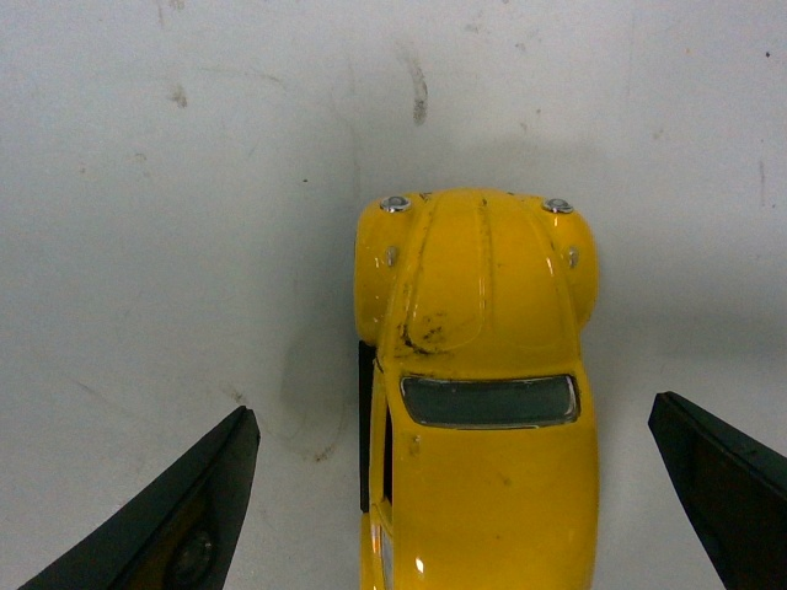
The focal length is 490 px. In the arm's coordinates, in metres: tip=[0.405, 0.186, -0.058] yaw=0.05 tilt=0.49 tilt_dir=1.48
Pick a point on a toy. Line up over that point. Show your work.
Toy: pixel (481, 370)
Spot straight below the gripper: (432, 410)
Offset right in the picture ≈ 0.006 m
Offset up in the picture ≈ 0.011 m
Picture right, in the arm's axes = (cos(yaw), sin(yaw)) = (cos(0.05), sin(0.05)) = (0.999, 0.050)
Picture up, in the arm's axes = (-sin(yaw), cos(yaw)) = (-0.050, 0.999)
Move = offset right × picture right + offset up × picture up = 0.006 × (0.999, 0.050) + 0.011 × (-0.050, 0.999) = (0.005, 0.011) m
New position = tip + move = (0.405, 0.186) + (0.005, 0.011) = (0.410, 0.197) m
Length of the move = √(0.005² + 0.011²) = 0.012 m
Lined up before moving (within 0.02 m)? 0.012 < 0.02, so yes
